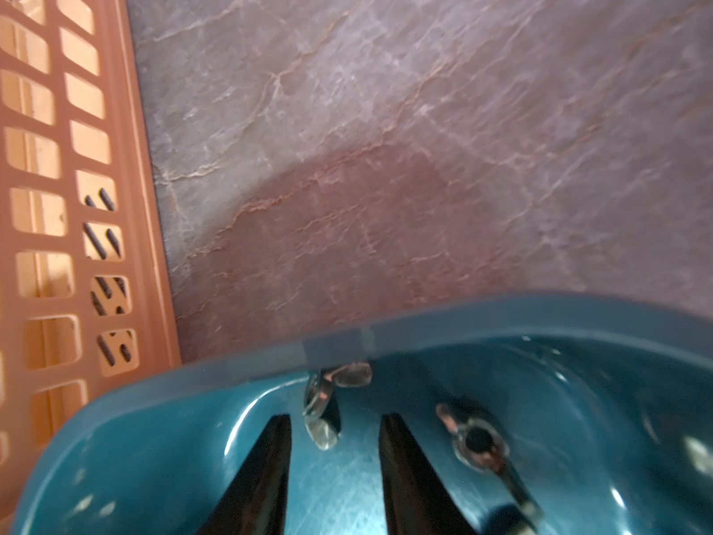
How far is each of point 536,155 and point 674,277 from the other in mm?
50

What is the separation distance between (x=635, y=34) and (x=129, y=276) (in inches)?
7.69

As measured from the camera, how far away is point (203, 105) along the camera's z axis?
5.30 inches

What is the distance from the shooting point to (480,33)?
10.9 cm

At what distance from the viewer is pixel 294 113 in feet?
0.407

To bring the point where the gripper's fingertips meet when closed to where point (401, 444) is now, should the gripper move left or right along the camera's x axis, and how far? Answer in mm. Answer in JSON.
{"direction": "right", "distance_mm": 19}

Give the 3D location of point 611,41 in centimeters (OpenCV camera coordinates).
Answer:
(8.0, -6.6, 10.1)

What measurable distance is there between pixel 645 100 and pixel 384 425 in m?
0.121

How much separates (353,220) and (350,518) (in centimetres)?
10.2

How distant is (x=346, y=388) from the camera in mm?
112

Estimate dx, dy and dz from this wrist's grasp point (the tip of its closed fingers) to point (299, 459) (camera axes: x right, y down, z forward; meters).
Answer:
(-0.014, 0.019, 0.019)

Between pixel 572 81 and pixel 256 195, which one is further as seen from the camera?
pixel 256 195

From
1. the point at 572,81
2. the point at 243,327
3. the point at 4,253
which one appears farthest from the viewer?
the point at 243,327

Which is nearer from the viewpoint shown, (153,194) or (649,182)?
(649,182)

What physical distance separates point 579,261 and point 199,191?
149mm

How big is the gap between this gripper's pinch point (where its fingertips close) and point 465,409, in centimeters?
4.4

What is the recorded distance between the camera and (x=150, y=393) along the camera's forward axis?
0.190 ft

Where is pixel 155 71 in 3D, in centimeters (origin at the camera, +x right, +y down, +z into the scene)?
(-10.2, -9.3, 14.2)

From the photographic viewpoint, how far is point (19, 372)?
0.080m

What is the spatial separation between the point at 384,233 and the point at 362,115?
45mm

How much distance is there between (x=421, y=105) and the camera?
11.3 cm

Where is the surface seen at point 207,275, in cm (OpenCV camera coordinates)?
(-6.7, 0.3, 13.0)

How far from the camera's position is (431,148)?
0.111m

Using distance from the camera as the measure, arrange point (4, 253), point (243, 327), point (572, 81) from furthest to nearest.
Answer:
1. point (243, 327)
2. point (572, 81)
3. point (4, 253)

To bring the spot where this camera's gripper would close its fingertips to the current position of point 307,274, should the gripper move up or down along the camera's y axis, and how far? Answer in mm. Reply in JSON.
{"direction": "up", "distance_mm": 47}

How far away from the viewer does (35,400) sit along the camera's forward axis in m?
0.082
